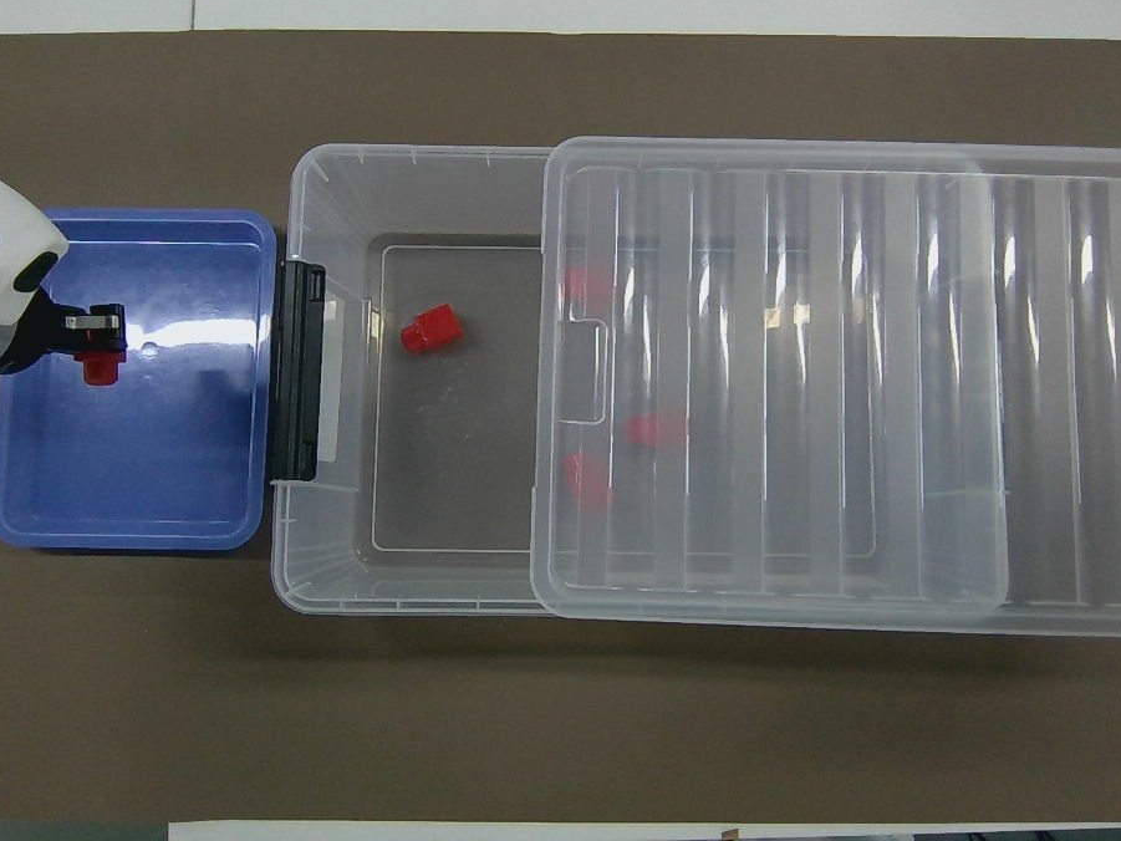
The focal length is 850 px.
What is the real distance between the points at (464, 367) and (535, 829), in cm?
45.0
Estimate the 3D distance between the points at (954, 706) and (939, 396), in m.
0.338
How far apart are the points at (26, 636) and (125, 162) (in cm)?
48.3
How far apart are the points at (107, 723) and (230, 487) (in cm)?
24.9
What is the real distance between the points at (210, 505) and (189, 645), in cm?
13.4
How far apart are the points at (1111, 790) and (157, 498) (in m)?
0.963
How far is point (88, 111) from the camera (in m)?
0.888
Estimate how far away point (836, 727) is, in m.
0.820
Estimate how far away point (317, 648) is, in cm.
83.4
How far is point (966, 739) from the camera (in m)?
0.816
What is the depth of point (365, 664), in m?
0.831
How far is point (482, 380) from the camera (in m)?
0.854
